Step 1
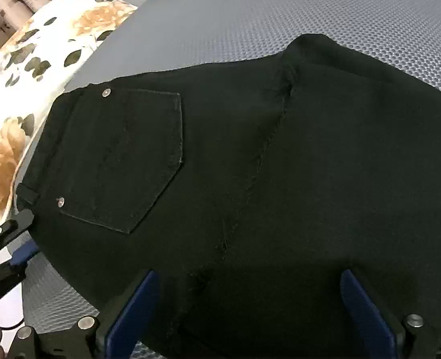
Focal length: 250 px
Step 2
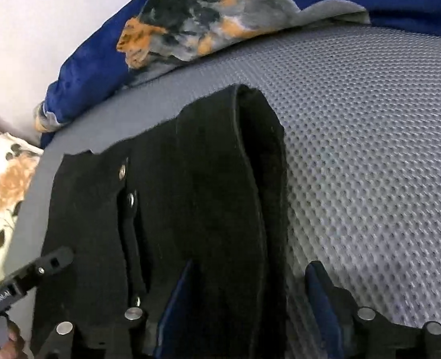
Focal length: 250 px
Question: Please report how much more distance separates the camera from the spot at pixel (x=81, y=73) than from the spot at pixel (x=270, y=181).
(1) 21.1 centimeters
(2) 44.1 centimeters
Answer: 1

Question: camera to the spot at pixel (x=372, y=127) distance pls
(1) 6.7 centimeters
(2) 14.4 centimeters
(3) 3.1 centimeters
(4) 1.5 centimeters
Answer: 2

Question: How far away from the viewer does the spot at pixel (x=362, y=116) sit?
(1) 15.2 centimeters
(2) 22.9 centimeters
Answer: 1

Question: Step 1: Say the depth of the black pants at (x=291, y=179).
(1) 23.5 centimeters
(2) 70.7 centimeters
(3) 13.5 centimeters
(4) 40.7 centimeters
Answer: 3

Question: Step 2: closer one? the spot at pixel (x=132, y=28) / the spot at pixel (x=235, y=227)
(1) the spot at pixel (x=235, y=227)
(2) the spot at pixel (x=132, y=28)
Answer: 1

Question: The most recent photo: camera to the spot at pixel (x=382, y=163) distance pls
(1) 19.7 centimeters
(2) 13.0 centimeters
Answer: 2

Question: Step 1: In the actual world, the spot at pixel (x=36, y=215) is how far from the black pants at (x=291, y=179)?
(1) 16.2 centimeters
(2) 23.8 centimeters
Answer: 2

